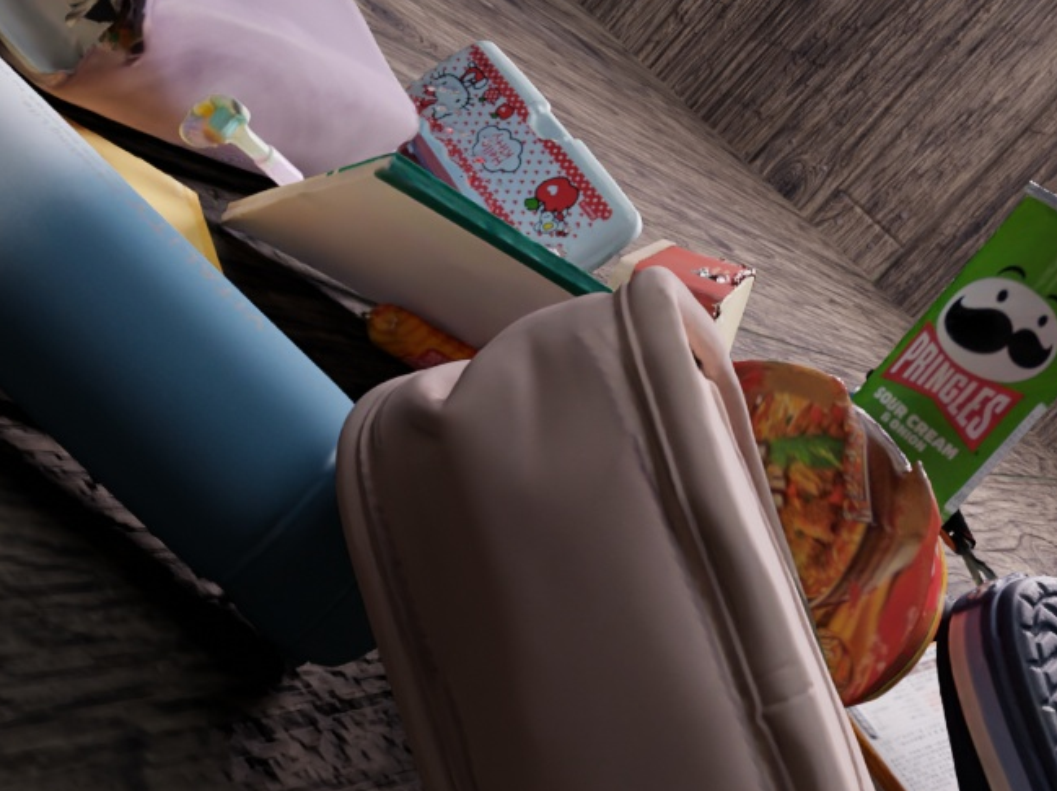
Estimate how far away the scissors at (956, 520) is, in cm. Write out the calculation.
Edges: (861, 385), (987, 582)
True span across the line of sight ≈ 13.5 cm
Span in pixels = sqrt((987 - 861)^2 + (582 - 385)^2) = 234 px
Focal length ≈ 1490 px
Distance = focal length * true span / span in pixels = 1490 * 13.5 / 234 = 86.0 cm
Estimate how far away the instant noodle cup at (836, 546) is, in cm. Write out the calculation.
Edges: (762, 359), (870, 700)
True span across the line of sight ≈ 14.0 cm
Span in pixels = sqrt((870 - 762)^2 + (700 - 359)^2) = 358 px
Distance = focal length * true span / span in pixels = 1490 * 14.0 / 358 = 58.3 cm
